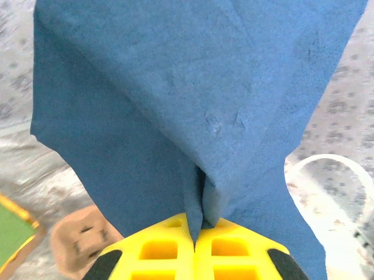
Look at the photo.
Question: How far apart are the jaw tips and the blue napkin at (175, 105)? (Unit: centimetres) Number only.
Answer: 5.8

